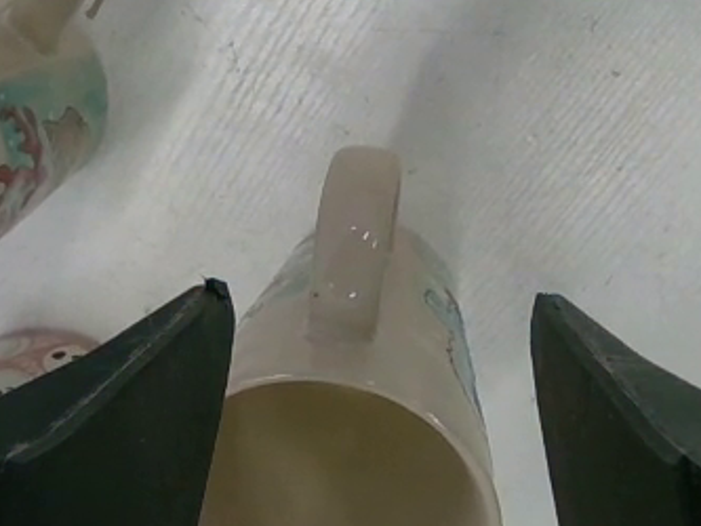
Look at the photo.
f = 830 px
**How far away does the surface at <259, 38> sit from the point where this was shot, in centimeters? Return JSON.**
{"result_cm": 30}

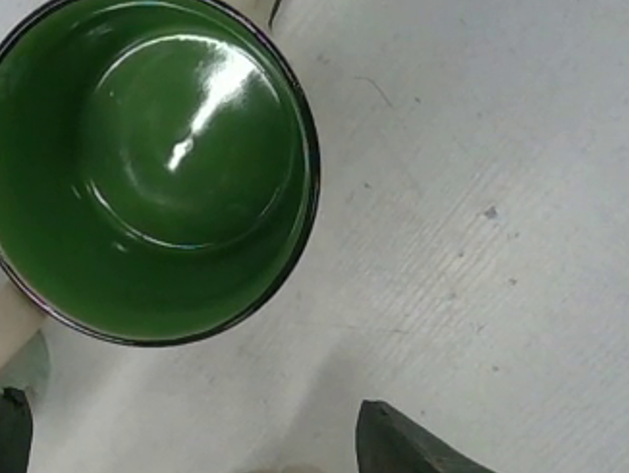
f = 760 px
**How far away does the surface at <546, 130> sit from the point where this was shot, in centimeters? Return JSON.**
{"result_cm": 32}

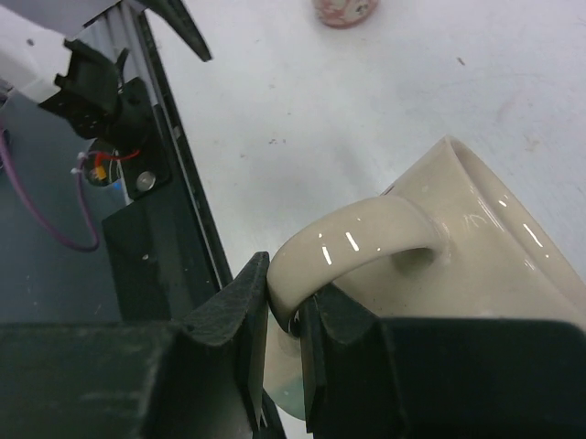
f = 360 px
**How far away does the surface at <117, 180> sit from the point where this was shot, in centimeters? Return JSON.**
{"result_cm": 52}

